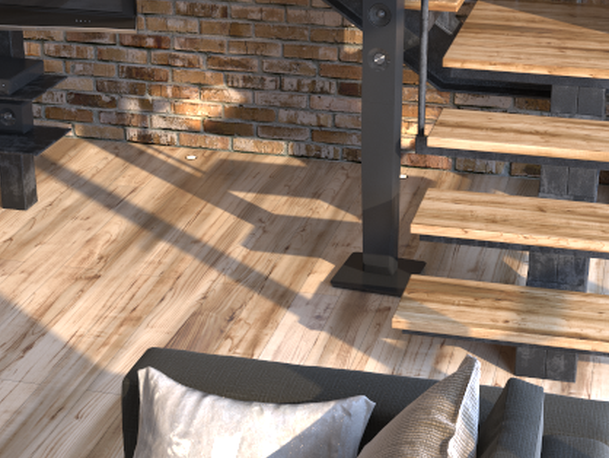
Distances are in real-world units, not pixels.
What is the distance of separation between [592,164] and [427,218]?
562mm

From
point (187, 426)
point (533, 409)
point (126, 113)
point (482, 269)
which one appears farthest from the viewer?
point (126, 113)

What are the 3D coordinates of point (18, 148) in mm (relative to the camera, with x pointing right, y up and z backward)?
(-997, 284, -4560)

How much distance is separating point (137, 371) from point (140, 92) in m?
3.07

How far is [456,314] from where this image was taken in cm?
373

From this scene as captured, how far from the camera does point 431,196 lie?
13.3 feet

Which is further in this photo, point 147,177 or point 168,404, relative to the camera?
point 147,177

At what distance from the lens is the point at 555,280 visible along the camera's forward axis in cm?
390

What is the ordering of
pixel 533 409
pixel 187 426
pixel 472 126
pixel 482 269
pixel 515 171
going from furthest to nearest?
1. pixel 515 171
2. pixel 482 269
3. pixel 472 126
4. pixel 187 426
5. pixel 533 409

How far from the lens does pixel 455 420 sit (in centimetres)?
223

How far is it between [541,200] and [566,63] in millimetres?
466

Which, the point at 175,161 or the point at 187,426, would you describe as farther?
the point at 175,161

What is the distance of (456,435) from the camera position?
223cm

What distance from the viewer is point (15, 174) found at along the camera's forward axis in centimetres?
489

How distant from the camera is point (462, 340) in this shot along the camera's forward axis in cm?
397

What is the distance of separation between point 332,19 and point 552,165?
147 centimetres

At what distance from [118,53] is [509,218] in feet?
7.31

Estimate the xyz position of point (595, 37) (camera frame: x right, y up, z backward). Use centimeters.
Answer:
(101, 67, -442)

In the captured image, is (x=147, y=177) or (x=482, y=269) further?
(x=147, y=177)

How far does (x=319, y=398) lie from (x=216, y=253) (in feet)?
6.80

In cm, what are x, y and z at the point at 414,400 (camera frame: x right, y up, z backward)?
(22, -33, -253)

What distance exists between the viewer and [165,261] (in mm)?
4516

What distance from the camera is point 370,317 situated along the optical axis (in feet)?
13.5
